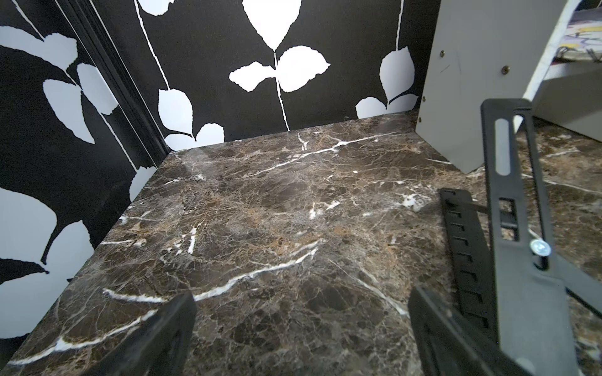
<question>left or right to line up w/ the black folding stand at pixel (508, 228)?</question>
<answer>Right</answer>
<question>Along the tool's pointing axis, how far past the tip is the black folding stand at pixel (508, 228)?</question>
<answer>Around 1.7 inches</answer>
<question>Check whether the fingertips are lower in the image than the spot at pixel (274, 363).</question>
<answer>No</answer>
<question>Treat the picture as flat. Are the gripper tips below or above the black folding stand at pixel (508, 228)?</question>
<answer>Below</answer>
